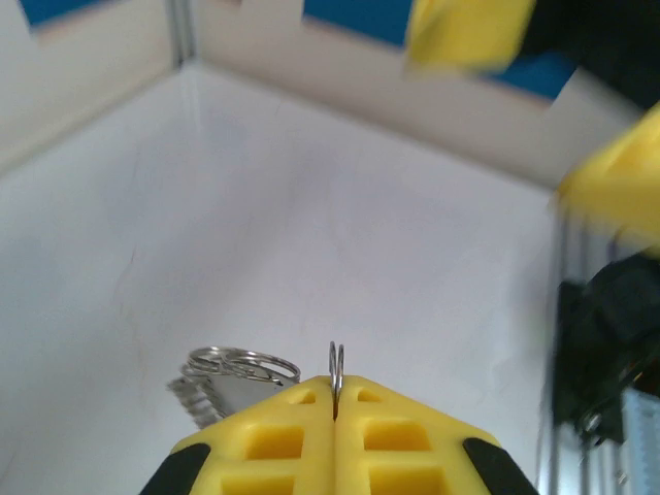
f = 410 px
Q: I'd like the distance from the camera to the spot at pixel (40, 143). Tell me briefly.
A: Depth: 581mm.
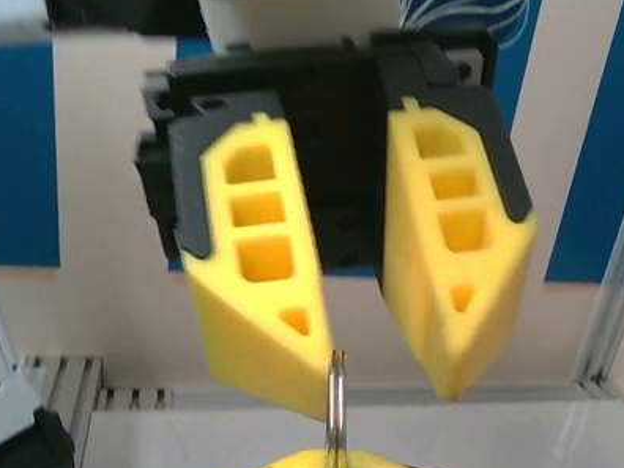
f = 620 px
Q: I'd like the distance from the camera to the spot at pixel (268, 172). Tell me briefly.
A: Depth: 138mm.
